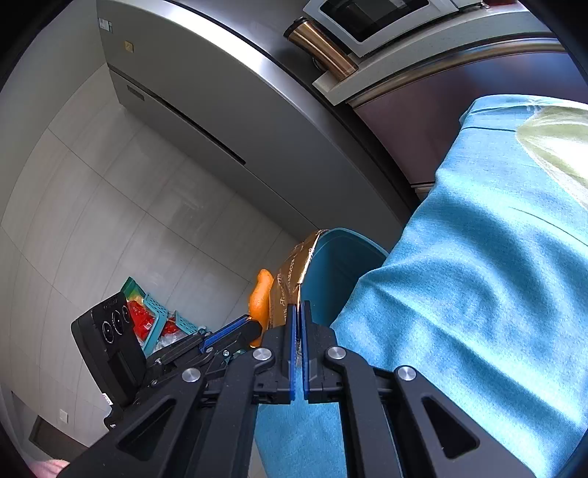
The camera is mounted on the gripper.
What's the depth to the point at (193, 202) in metres? A rough figure will do. Number only.
Answer:
1.23
What's the depth of the point at (159, 230) in this frame in metres? A rough figure will do. Number only.
Answer:
1.15
What's the range from the camera to the point at (365, 197) in metres? A rough figure will do. Number only.
Answer:
0.68
Please tell me the depth of the point at (140, 159) as seen from the camera. In metres, please. A rough figure will do. Number only.
Answer:
1.04
What's the camera's distance to the point at (438, 96) in metres? A rough figure will do. Number only.
Answer:
0.31
which is nearer, the point at (145, 262) or the point at (448, 229)
Answer:
point at (448, 229)
How far is the point at (438, 96) away from the point at (365, 197) in metres? A rough figure will do. Number only.
Answer:
0.40
